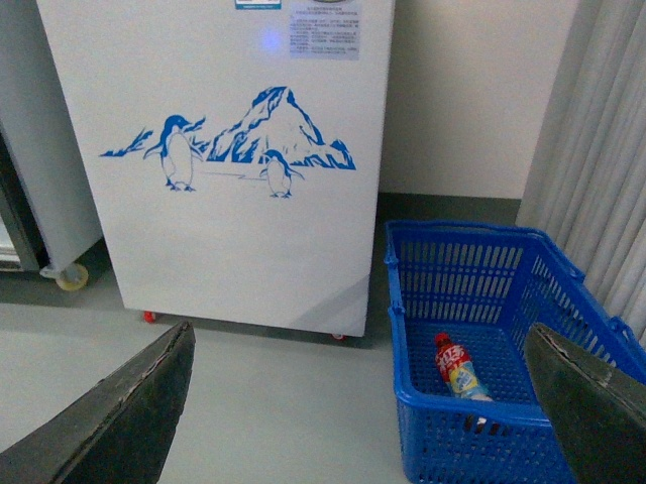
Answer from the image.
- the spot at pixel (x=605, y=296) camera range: 0.705 m
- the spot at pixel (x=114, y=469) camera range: 0.070 m
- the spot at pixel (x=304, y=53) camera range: 0.555 m
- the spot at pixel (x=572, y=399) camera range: 0.083 m
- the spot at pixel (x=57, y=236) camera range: 0.831 m
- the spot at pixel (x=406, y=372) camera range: 0.541 m
